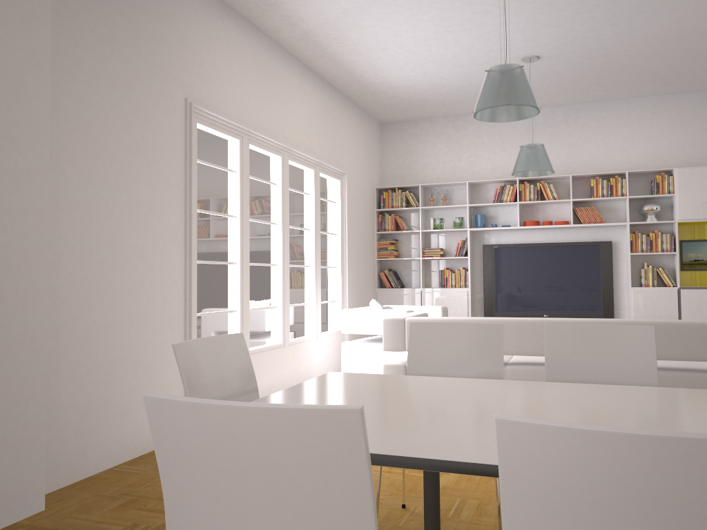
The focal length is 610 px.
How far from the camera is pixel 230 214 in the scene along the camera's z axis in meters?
5.25

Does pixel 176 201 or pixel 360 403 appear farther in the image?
pixel 176 201

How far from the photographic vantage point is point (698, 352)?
400 centimetres

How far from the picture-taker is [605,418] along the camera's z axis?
185 centimetres

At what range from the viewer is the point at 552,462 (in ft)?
3.15

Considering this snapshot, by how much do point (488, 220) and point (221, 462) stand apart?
7738mm

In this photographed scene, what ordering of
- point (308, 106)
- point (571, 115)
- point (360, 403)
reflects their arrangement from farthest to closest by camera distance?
point (571, 115)
point (308, 106)
point (360, 403)

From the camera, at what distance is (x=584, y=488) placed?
3.11 feet

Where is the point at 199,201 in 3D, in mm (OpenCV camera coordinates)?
(-1211, -397, 4827)

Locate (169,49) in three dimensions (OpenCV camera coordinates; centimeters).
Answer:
(-133, -147, 443)

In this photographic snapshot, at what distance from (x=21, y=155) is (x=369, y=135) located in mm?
6097

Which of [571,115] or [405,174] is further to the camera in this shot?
[405,174]

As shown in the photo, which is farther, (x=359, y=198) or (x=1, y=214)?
(x=359, y=198)

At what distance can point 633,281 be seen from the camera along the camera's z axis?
7.89 m

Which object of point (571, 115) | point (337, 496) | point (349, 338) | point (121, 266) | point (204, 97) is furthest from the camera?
point (571, 115)

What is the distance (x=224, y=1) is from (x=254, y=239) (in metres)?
2.06

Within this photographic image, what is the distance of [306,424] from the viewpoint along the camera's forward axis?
1.09 meters

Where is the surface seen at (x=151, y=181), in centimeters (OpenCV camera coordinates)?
(-139, -48, 421)

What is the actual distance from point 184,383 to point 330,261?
205 inches

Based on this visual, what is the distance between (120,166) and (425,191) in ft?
18.3

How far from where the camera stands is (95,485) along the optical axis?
11.3ft

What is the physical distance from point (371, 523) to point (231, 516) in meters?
0.28

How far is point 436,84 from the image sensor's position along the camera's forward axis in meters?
7.42
